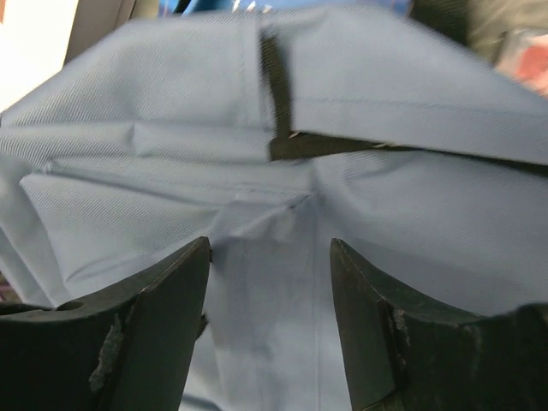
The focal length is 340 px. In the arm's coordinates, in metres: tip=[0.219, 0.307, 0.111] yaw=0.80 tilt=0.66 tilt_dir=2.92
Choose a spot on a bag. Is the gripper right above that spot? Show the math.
Bag: pixel (135, 156)
Where the gripper would land: (294, 220)
Error right in the image ≈ -0.087 m
Error up in the image ≈ 0.031 m
Image right, in the arm's axes = (cos(yaw), sin(yaw)) = (cos(0.80), sin(0.80)) = (0.697, 0.717)
Image up, in the arm's axes = (-sin(yaw), cos(yaw)) = (-0.717, 0.697)
Move = error right × image right + error up × image up = -0.087 × (0.697, 0.717) + 0.031 × (-0.717, 0.697) = (-0.083, -0.041) m
New position = tip + move = (0.219, 0.307) + (-0.083, -0.041) = (0.136, 0.266) m
Length of the move = √((-0.083)² + (-0.041)²) = 0.093 m
Lined up (within 0.02 m)? 0.093 ≥ 0.02, so no
